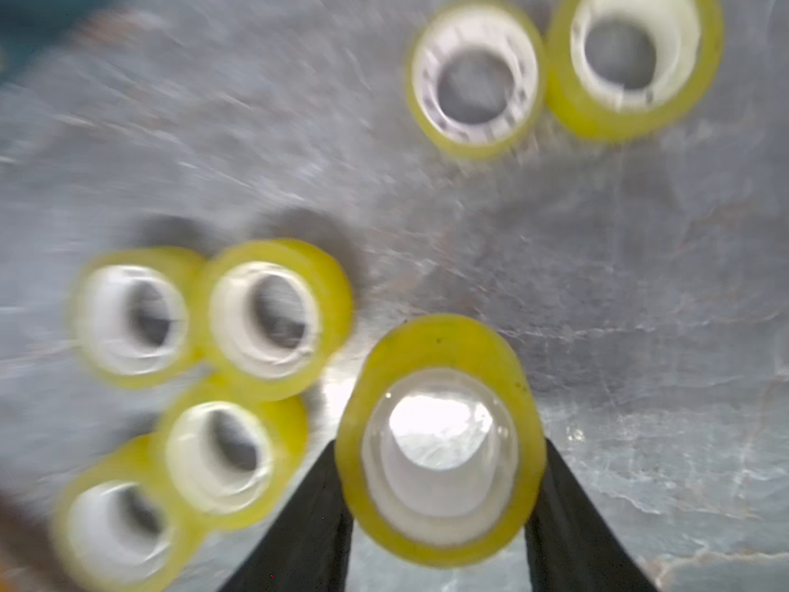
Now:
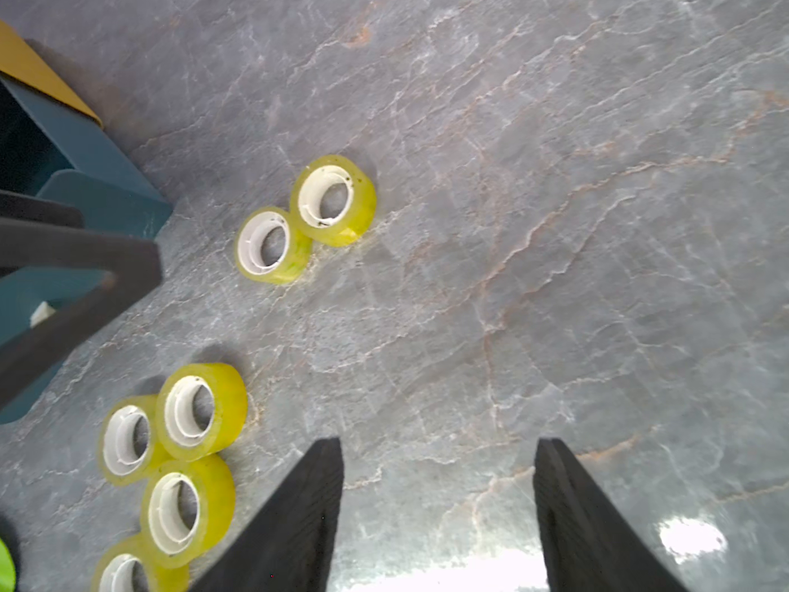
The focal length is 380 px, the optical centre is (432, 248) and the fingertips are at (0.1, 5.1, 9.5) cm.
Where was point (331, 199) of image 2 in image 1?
[594, 42]
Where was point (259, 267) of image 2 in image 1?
[443, 116]
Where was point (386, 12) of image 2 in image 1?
out of view
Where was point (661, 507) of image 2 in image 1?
out of view
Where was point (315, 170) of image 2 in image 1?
out of view
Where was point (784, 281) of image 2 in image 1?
out of view
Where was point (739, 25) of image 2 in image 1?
out of view
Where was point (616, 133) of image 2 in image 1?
out of view
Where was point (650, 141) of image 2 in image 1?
out of view
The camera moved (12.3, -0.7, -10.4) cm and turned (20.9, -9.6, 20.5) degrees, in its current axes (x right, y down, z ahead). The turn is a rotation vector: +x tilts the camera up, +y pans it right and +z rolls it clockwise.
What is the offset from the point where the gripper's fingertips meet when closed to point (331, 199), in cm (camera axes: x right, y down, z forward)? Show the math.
In image 1: (594, 42)
Lens distortion: small
Corrected for the turn = (594, 42) rotated by (-20.9, 9.6, -20.5) degrees = (589, 138)
Disparity in x = 589 - 331 = 258 px
Pixels from centre = 589 - 432 = 157 px
Depth = (focal length * move right - pixels from centre * move ahead) / disparity = (380 * 12.3 - 157 * (-10.4)) / 258 = (4674 - (-1632.8)) / 258 = 6306.8 / 258 = 24.4 cm
Right of the camera: about -6.5 cm
Down from the camera: about -2.9 cm
Offset = (right, down, depth) - fingertips = (-6.5, -2.9, 24.4) - (0.1, 5.1, 9.5) = (-6.6, -8.0, 14.9) cm
Would the fingertips close on that exact spot? no
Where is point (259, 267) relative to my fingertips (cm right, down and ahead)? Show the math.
In image 1: (443, 116)
Lens distortion: small
Corrected for the turn = (443, 116) rotated by (-20.9, 9.6, -20.5) degrees = (483, 250)
Disparity in x = 483 - 259 = 224 px
Pixels from centre = 483 - 432 = 51 px
Depth = (focal length * move right - pixels from centre * move ahead) / disparity = (380 * 12.3 - 51 * (-10.4)) / 224 = (4674 - (-530.4)) / 224 = 5204.4 / 224 = 23.2 cm
Right of the camera = (x - centre x) * depth / focal length = (259 - 432) * 23.2 / 380 = -10.6 cm
Down from the camera = (y - centre y) * depth / focal length = (267 - 248) * 23.2 / 380 = 1.2 cm
Offset = (right, down, depth) - fingertips = (-10.6, 1.2, 23.2) - (0.1, 5.1, 9.5) = (-10.7, -3.9, 13.7) cm
Would the fingertips close on that exact spot? no
